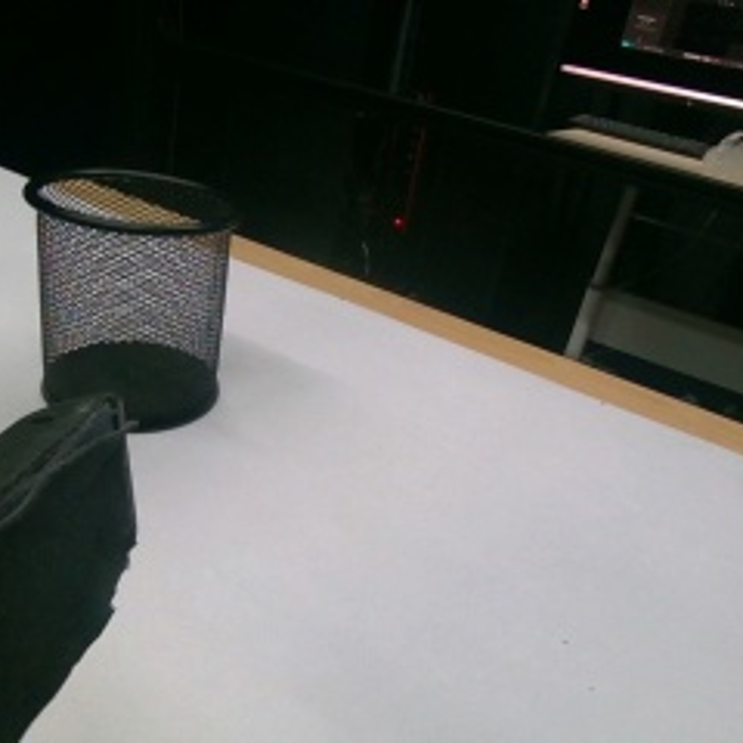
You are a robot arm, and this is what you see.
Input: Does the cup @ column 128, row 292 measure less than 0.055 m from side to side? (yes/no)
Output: no
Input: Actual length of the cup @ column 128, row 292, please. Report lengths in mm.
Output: approx. 121 mm
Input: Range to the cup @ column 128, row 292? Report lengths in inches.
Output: approx. 10.9 in
